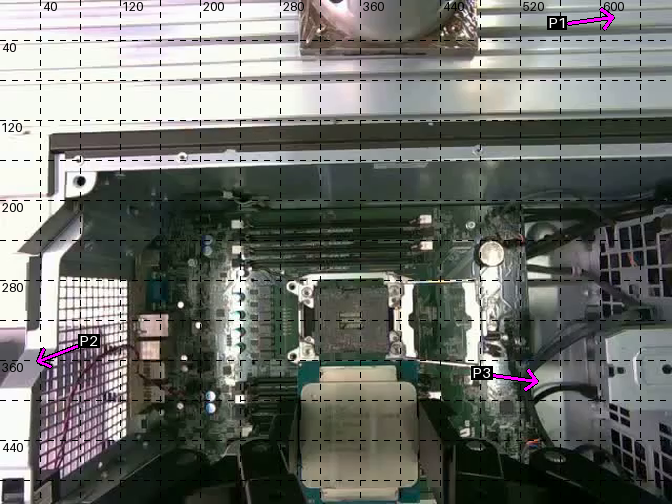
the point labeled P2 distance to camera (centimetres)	19.9
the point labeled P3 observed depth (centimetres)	34.1
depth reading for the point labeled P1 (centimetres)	20.8
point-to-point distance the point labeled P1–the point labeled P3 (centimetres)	26.2
